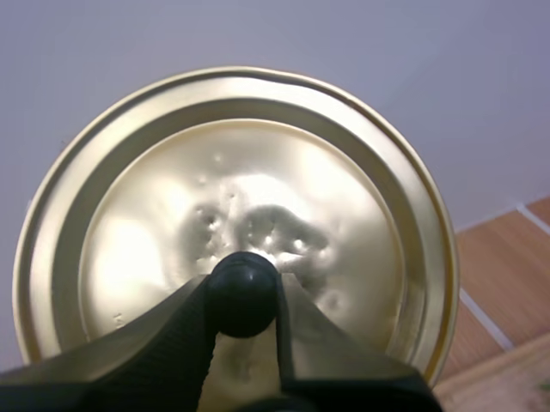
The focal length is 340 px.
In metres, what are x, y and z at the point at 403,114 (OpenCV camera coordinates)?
(0.097, -0.072, 0.263)

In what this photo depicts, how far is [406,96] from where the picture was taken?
0.822 ft

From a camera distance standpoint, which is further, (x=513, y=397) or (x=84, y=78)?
(x=513, y=397)

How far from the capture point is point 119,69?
16.9 cm

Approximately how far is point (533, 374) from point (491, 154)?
8.64 inches

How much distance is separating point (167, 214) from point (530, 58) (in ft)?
1.005

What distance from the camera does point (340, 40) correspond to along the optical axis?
0.200m

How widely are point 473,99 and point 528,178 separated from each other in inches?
8.48

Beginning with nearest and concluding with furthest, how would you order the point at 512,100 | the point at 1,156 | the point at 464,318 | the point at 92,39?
the point at 92,39, the point at 1,156, the point at 512,100, the point at 464,318

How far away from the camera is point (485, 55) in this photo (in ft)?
0.822

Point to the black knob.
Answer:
[242, 293]

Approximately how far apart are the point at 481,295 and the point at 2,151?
0.459m

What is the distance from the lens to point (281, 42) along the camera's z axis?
7.46 inches

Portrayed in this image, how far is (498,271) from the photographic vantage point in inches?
16.09

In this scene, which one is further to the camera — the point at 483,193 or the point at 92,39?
the point at 483,193

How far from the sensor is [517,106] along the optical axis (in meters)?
0.309

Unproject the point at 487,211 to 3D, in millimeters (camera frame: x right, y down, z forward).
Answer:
(278, 9, 446)

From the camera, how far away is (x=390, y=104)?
9.84 inches
